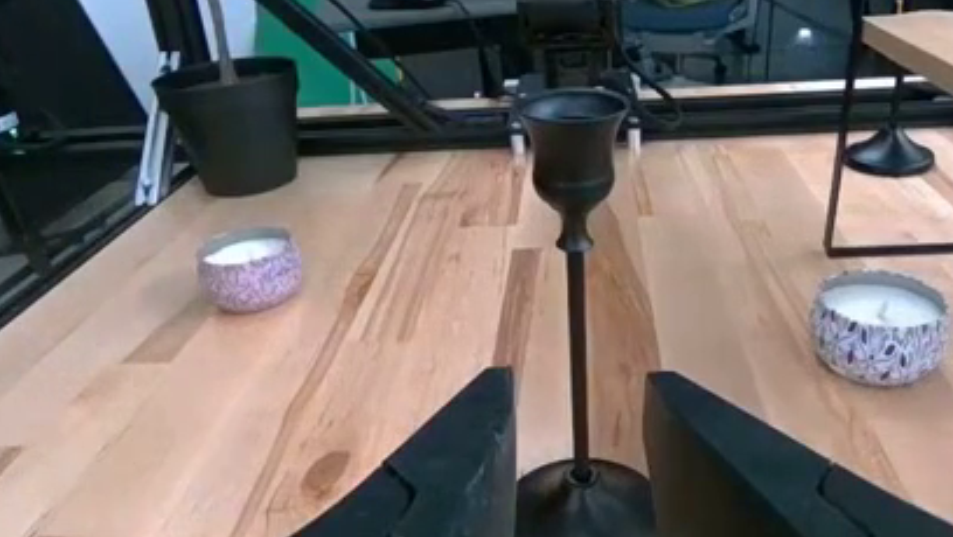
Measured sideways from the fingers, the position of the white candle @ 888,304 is 168 mm to the right.
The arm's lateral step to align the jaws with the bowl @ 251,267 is 176 mm to the left.
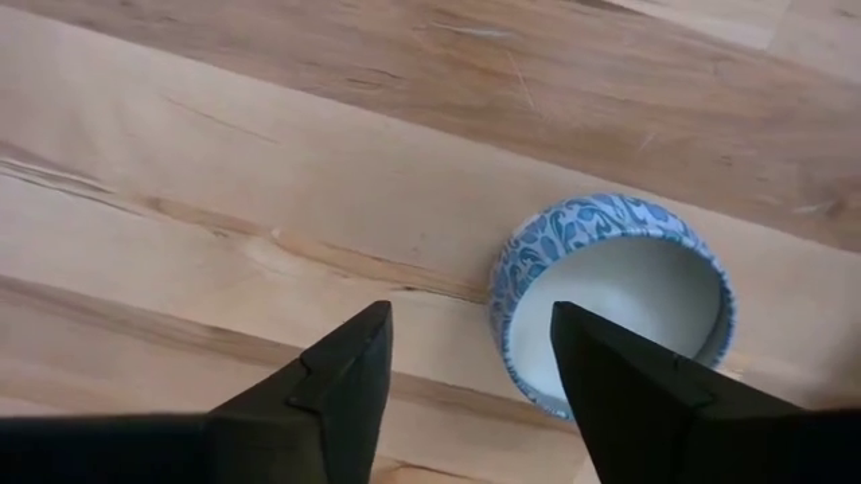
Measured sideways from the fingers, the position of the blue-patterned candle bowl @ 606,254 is 31 mm to the right.
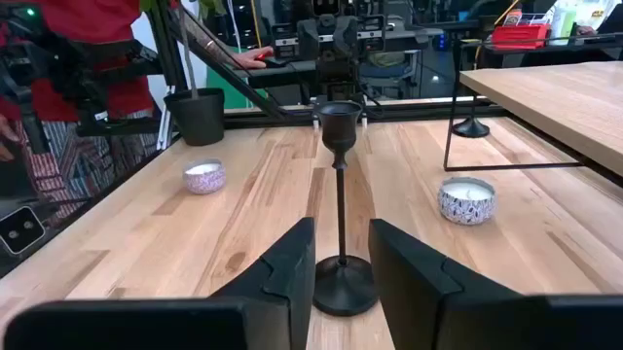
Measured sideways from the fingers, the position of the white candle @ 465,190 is 164 mm to the right.
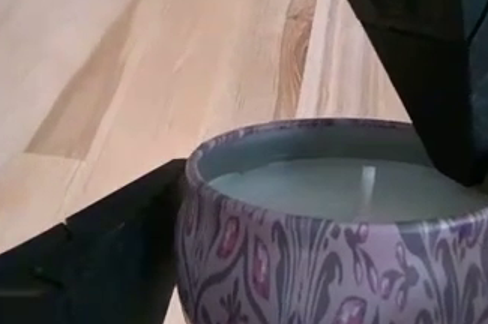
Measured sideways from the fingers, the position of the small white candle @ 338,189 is 4 mm to the left.
